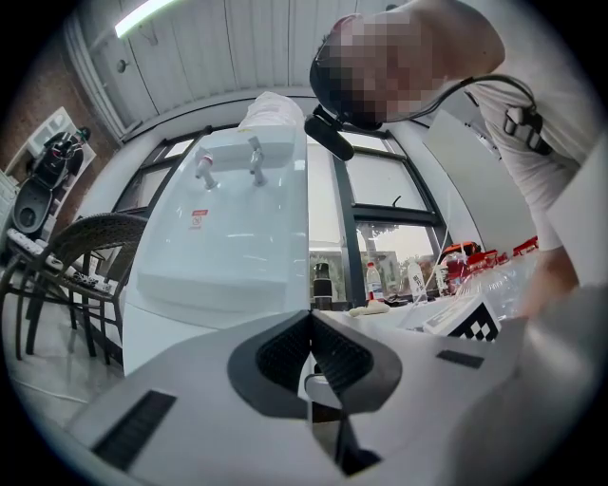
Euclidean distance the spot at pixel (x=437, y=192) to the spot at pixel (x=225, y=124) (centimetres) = 267.0
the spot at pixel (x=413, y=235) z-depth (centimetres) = 105.4
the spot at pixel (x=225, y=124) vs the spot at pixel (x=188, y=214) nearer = spot at pixel (x=188, y=214)
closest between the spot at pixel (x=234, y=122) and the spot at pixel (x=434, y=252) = spot at pixel (x=434, y=252)
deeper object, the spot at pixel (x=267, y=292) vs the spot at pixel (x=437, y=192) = spot at pixel (x=437, y=192)
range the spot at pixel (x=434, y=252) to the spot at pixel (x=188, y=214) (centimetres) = 156.9
